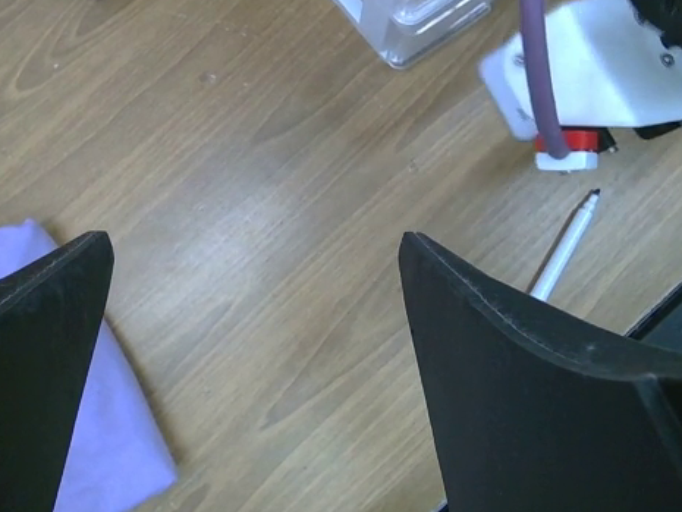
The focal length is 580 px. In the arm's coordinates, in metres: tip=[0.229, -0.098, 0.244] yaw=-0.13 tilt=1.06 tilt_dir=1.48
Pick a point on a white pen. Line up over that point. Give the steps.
White pen: at (578, 225)
Going straight down, the gripper lands at: (298, 264)
Offset right in the image ≈ 0.176 m
Offset up in the image ≈ 0.022 m
Image right, in the arm's axes = (cos(yaw), sin(yaw)) = (cos(-0.13), sin(-0.13)) = (0.992, -0.130)
Image up, in the arm's axes = (-sin(yaw), cos(yaw)) = (0.130, 0.992)
Move = offset right × image right + offset up × image up = 0.176 × (0.992, -0.130) + 0.022 × (0.130, 0.992) = (0.177, -0.001) m
New position = tip + move = (0.229, -0.098) + (0.177, -0.001) = (0.406, -0.099) m
Distance to move = √(0.177² + (-0.001)²) = 0.177 m
Lined up to begin with (within 0.02 m)? 0.177 ≥ 0.02, so no
